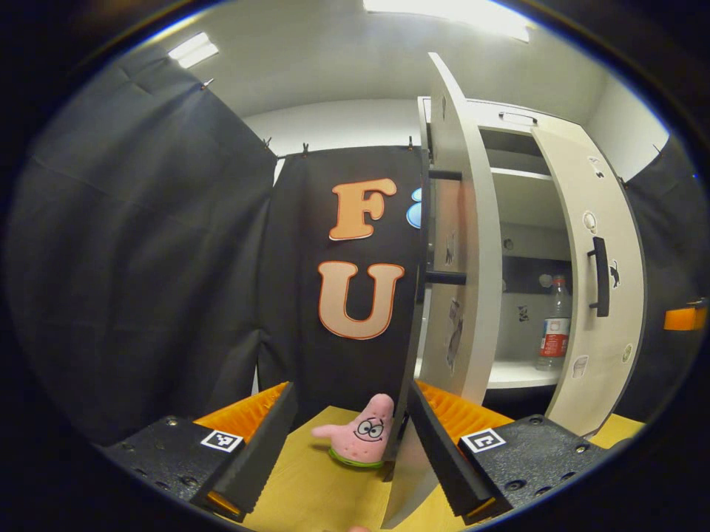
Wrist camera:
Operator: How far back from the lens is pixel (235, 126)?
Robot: ~73.9 centimeters
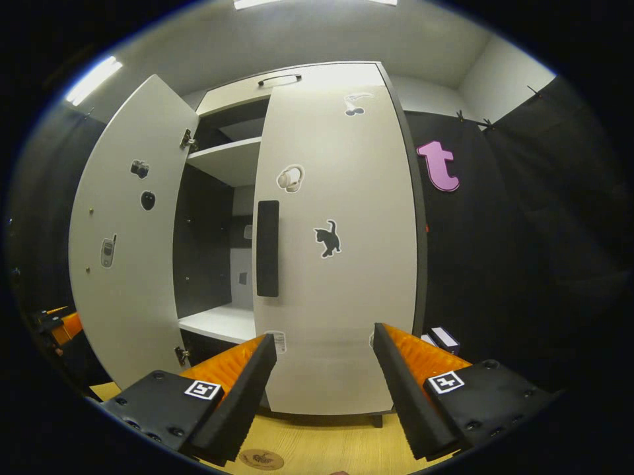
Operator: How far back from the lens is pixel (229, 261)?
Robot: ~74.5 centimeters
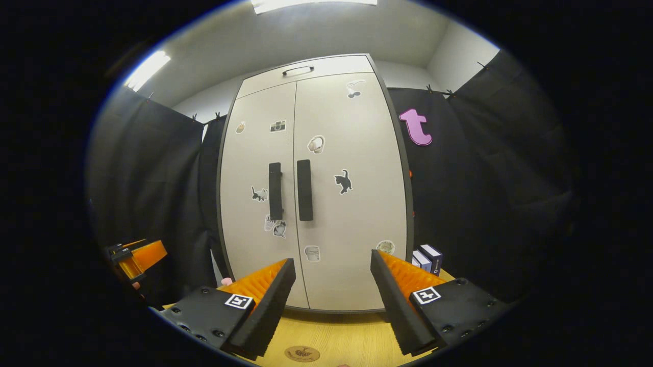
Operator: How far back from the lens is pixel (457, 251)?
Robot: ~69.8 centimeters
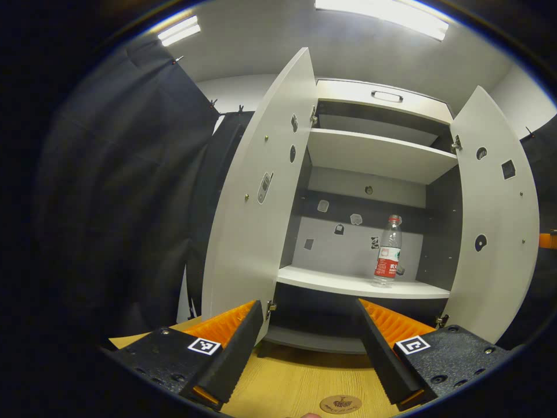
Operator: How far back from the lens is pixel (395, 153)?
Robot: ~46.3 centimeters
